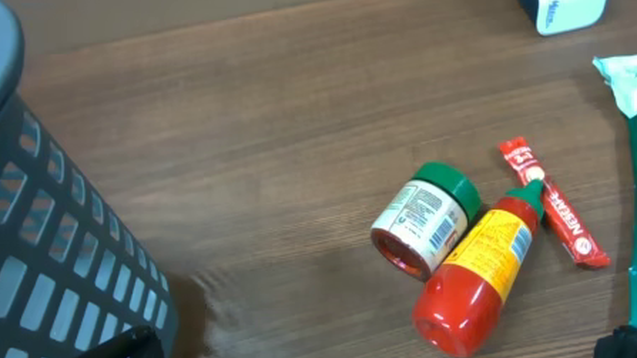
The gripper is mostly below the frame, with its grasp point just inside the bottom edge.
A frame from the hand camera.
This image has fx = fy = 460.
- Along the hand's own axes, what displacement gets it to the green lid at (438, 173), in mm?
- 44 millimeters right; 93 millimeters down; 292 millimeters forward
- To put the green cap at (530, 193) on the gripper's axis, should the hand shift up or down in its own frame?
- Down
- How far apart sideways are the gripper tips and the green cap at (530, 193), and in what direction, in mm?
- 132 millimeters right
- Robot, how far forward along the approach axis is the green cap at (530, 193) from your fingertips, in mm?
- About 309 millimeters
